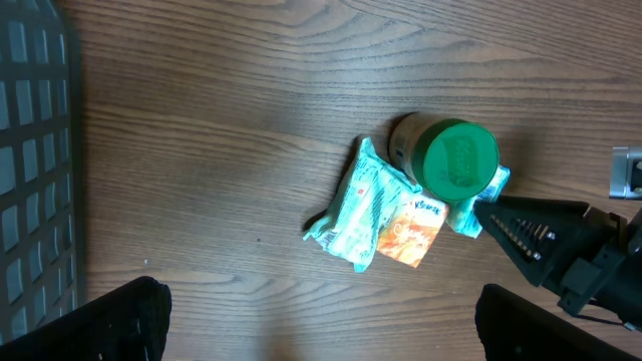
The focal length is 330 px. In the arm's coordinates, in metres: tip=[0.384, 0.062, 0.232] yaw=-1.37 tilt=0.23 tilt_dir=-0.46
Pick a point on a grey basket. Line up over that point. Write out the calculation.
Grey basket: at (41, 181)
Going straight down, the gripper lands at: (286, 150)
Gap right in the picture: about -0.169 m
Gap up in the picture: about -0.002 m
Picture right, in the arm's axes = (cos(yaw), sin(yaw)) = (cos(-1.37), sin(-1.37)) = (0.199, -0.980)
Picture up, in the arm's axes = (-sin(yaw), cos(yaw)) = (0.980, 0.199)
Move = gap right * picture right + gap up * picture up = -0.169 * (0.199, -0.980) + (-0.002) * (0.980, 0.199) = (-0.036, 0.165) m
Goal = tip + move = (0.384, 0.062) + (-0.036, 0.165) = (0.348, 0.227) m
Length of the move = sqrt((-0.036)^2 + 0.165^2) = 0.169 m
Lined up before the move (within 0.02 m)? 0.169 >= 0.02, so no
